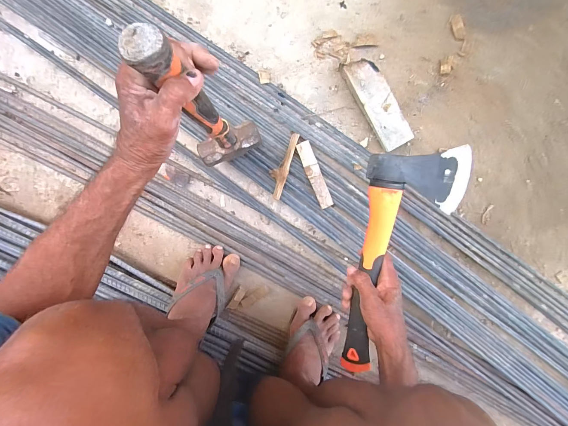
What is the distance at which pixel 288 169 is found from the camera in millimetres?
563

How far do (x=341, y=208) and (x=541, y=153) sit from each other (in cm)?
44.3

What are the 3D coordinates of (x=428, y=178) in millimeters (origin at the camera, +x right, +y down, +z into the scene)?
(197, -47, 393)

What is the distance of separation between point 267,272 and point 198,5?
21.66 inches

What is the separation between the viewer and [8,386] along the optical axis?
13.3 centimetres

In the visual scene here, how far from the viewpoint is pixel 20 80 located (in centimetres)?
58.8

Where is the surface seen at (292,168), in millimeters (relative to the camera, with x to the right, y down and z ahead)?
(17, -89, 581)

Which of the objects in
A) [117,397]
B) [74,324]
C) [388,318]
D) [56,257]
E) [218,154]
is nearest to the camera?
[117,397]

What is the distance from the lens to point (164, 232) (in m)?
0.609

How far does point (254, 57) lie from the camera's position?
1.890 ft

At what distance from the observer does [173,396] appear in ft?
0.681

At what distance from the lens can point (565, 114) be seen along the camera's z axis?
0.610 m

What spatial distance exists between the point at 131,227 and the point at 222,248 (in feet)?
0.649

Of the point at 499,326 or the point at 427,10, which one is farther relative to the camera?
the point at 499,326

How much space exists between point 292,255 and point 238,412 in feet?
0.962

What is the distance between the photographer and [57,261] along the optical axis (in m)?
0.286

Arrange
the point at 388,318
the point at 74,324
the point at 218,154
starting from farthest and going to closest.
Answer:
the point at 218,154
the point at 388,318
the point at 74,324

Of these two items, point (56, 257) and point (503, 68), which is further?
point (503, 68)

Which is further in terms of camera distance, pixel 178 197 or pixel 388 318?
pixel 178 197

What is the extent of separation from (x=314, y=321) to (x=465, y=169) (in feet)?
1.290

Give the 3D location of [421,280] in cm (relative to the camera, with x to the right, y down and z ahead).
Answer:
(28.4, 13.9, 59.7)

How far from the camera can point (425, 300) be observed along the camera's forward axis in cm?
59.9
